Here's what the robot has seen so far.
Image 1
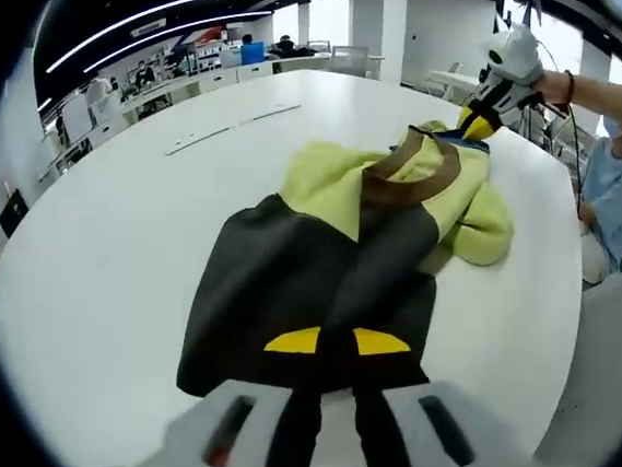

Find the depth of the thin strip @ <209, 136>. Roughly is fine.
around 14 in
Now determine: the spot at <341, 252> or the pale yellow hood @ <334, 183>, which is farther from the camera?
the pale yellow hood @ <334, 183>
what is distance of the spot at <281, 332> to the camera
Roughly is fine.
around 5 in
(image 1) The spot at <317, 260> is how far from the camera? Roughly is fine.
around 6 in
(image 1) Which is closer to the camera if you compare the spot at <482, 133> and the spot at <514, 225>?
the spot at <514, 225>
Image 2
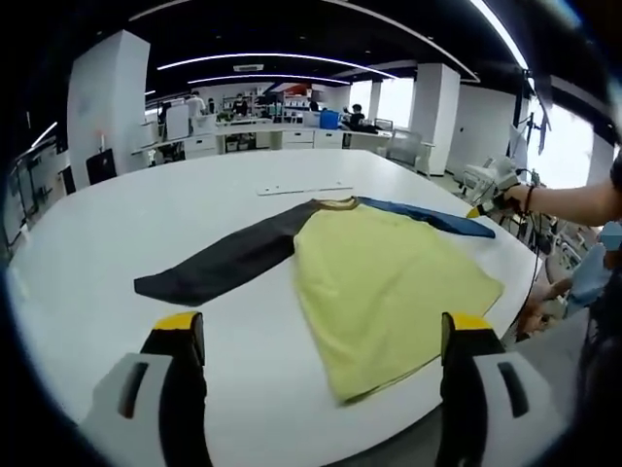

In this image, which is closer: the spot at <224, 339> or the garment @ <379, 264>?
the spot at <224, 339>
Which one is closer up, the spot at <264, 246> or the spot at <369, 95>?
the spot at <264, 246>
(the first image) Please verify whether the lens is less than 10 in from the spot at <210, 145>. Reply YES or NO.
NO
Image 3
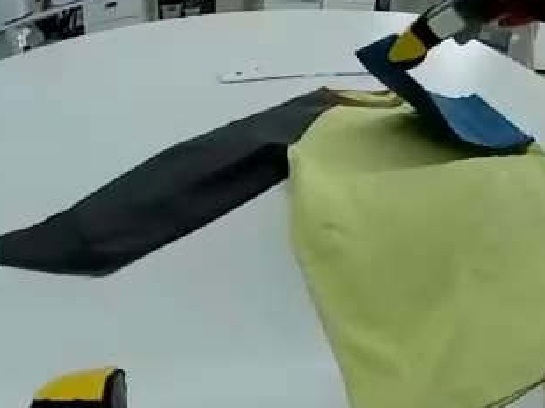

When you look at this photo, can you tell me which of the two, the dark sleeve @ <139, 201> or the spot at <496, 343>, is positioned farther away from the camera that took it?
the dark sleeve @ <139, 201>
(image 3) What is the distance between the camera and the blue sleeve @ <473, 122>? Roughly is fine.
around 17 in
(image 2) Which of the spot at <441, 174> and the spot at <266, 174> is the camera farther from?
the spot at <441, 174>
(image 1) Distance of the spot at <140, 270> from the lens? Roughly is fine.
around 7 in
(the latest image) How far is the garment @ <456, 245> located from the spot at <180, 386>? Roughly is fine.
around 9 in
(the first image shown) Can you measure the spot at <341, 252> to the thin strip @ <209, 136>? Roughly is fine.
around 14 in
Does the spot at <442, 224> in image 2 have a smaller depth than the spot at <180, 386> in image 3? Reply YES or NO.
NO
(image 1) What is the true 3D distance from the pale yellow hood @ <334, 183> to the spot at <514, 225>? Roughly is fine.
around 8 in
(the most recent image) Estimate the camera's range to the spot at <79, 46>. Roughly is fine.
around 33 in
